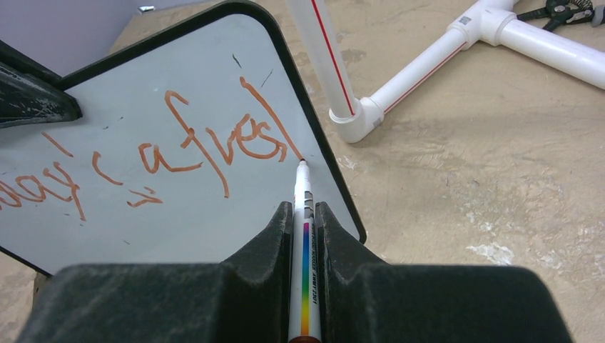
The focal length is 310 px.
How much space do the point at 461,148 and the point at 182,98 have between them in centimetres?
25.3

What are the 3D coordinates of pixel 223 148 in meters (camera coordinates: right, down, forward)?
(-0.053, -0.017, 0.195)

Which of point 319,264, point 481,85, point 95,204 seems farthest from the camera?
point 481,85

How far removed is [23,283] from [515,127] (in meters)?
0.627

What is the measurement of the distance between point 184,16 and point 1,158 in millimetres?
543

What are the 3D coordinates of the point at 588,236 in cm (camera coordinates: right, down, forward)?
(21.3, 4.6, 23.2)

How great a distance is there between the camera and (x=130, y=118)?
180 millimetres

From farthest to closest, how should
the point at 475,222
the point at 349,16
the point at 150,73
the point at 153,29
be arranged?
the point at 153,29, the point at 349,16, the point at 475,222, the point at 150,73

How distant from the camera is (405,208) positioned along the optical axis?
0.951 feet

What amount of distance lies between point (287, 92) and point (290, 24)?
14.71 inches

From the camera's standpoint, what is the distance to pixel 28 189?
0.216 metres

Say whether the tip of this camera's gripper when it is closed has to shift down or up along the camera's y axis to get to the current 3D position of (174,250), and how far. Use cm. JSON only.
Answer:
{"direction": "down", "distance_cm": 3.8}

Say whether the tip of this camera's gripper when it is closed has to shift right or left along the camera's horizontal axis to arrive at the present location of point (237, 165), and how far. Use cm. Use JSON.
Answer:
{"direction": "left", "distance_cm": 4.4}

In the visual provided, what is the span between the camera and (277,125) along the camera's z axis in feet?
0.602

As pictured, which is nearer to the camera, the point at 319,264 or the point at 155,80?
the point at 319,264

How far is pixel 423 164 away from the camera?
30.4 centimetres

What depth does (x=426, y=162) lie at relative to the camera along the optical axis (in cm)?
30.4

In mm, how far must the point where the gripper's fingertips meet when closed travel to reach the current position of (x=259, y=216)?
96

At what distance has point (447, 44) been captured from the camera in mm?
328

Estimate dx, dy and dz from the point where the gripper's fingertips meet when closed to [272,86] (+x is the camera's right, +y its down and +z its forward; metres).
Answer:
(-0.017, -0.075, 0.019)

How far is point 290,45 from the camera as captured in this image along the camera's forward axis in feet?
1.519

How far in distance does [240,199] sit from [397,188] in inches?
6.15

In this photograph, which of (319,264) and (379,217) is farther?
(379,217)

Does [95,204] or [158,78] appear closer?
[158,78]

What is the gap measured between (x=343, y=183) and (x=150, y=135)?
0.127 m

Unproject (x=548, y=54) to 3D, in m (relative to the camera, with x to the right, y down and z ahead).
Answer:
(0.228, -0.115, 0.290)

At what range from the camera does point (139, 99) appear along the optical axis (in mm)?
172
